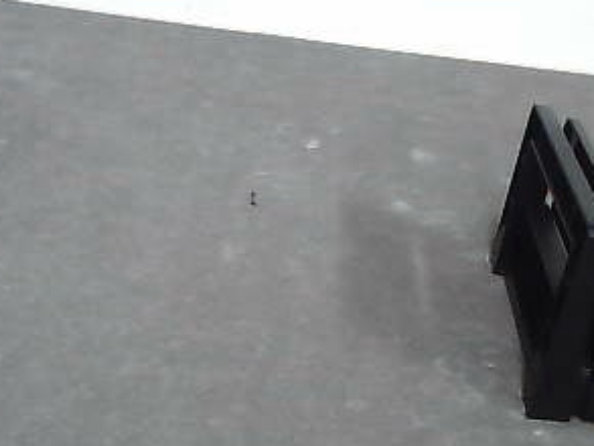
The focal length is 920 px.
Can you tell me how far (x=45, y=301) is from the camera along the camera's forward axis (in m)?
0.367

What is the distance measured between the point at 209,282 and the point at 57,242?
7.2cm

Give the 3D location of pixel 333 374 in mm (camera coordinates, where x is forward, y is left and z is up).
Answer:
(344, -14, -57)

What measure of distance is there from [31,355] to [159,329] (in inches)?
1.95

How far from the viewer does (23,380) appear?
12.62 inches

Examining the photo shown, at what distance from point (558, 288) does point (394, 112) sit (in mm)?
300

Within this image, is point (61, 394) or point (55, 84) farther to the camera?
point (55, 84)

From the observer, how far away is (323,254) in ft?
1.397

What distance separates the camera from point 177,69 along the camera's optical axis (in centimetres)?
63.0

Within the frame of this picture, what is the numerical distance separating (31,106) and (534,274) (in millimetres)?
311

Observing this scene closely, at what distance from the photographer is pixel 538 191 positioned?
39.0 cm

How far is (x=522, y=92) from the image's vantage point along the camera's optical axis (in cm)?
67.1

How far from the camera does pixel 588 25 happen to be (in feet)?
2.340

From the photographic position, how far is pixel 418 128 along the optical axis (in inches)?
23.04

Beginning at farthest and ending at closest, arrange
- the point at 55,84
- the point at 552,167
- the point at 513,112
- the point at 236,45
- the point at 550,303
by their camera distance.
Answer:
the point at 236,45, the point at 513,112, the point at 55,84, the point at 552,167, the point at 550,303

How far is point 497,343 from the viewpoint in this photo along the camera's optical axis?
375 millimetres

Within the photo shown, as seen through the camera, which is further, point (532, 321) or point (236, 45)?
point (236, 45)

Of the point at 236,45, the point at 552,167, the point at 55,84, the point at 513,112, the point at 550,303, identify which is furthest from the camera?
the point at 236,45

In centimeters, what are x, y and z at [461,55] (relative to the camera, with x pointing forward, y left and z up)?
(72.8, -12.7, 12.8)

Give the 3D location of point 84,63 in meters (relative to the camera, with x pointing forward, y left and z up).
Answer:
(0.617, 0.138, 0.103)

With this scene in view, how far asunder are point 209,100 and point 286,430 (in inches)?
12.44

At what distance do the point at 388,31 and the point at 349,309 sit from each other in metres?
0.384

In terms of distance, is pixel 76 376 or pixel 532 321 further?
pixel 532 321
